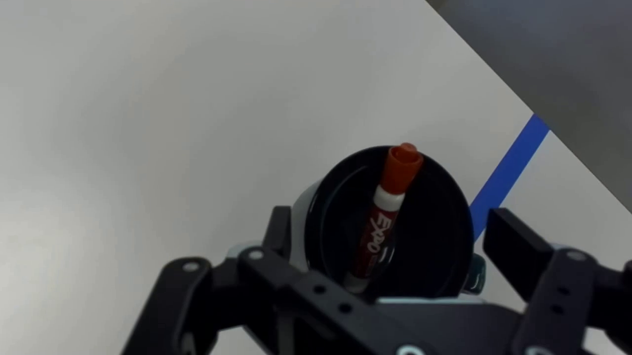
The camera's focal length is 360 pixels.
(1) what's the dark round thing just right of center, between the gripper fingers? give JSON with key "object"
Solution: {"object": "black mug"}
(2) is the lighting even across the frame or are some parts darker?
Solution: It's uneven, with the left side brighter and the gripper and container interior very dark.
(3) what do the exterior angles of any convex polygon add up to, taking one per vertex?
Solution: They always add up to 360 degrees.
(4) How far off is the spot at 267,173 from whoever took this picture (mm)?
Solution: 283 mm
(5) Say which is nearer to the lens: the spot at 578,130 or the spot at 347,227.
Solution: the spot at 347,227
(6) Who's farther from the camera here, the spot at 242,33 or the spot at 18,282?
Solution: the spot at 242,33
(7) How far away from the viewer does the red marker at 375,237 sit (mm)?
Solution: 240 mm
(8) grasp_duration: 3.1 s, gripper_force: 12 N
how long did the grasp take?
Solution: 3.1 s
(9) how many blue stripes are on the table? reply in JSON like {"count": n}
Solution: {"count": 1}
